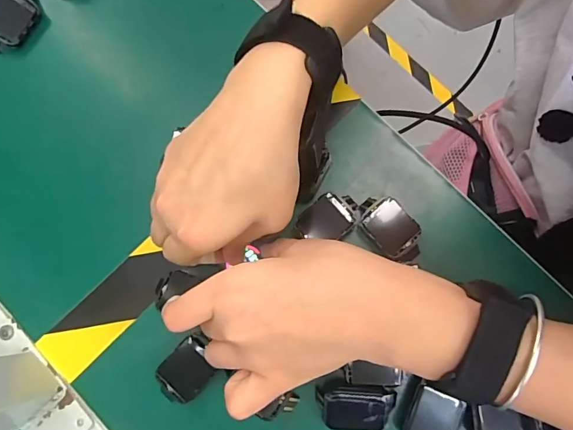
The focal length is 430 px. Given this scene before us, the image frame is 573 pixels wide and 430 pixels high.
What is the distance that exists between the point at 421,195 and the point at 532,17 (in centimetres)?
14.3

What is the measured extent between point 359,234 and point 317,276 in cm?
9.8

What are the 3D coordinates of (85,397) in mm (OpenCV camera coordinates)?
(-139, 128, 314)

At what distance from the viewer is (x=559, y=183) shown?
0.900ft

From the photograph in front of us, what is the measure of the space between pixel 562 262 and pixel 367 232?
0.439 feet

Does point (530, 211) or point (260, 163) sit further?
point (530, 211)

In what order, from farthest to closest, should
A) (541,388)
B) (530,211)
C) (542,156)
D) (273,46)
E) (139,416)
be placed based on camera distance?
(530,211)
(139,416)
(542,156)
(273,46)
(541,388)

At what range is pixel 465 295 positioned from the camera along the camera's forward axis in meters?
0.20

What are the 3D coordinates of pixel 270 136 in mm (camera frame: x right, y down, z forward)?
(-7, -40, 223)

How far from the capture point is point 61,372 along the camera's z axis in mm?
319

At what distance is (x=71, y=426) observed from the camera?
31.0 centimetres

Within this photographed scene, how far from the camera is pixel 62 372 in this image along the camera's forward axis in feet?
1.05

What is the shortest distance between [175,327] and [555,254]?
0.25 metres

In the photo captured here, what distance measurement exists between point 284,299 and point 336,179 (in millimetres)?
138

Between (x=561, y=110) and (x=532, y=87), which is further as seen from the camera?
(x=532, y=87)

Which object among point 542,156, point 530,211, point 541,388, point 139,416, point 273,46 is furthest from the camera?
point 530,211

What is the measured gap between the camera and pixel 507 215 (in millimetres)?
378

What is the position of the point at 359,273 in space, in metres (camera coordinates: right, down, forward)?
(0.037, 0.029, 0.207)

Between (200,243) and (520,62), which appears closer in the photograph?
(200,243)

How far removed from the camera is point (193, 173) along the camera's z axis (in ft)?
0.77

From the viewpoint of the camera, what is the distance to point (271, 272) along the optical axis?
0.22m

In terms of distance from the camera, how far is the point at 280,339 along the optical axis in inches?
8.37

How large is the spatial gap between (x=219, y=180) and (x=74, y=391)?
0.20 metres
